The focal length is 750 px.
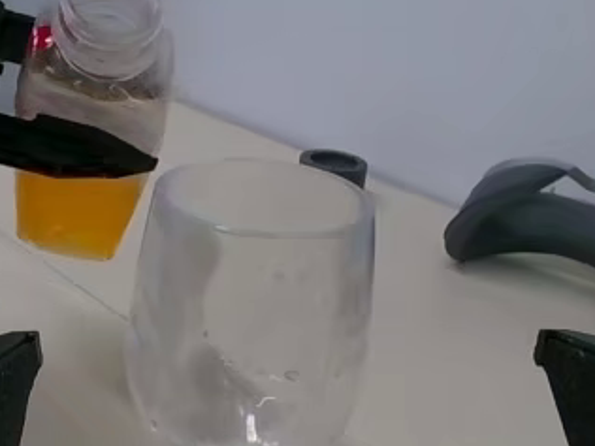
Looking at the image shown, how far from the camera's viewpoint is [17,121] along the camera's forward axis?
0.284m

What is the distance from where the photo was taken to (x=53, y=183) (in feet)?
1.010

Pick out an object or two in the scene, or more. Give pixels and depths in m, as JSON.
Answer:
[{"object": "bottle", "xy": [93, 115], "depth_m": 0.292}, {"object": "orange drink", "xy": [74, 211], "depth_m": 0.320}]

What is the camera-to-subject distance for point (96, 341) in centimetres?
42.3

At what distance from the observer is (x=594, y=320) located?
0.541 meters

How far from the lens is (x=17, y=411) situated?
8.9 cm

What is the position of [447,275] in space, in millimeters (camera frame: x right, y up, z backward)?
(112, -41, -581)

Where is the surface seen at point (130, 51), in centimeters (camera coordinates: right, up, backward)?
(-6.5, 6.6, -28.8)

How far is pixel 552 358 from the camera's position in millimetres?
102

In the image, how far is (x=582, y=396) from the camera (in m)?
0.093

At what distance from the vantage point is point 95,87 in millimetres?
288
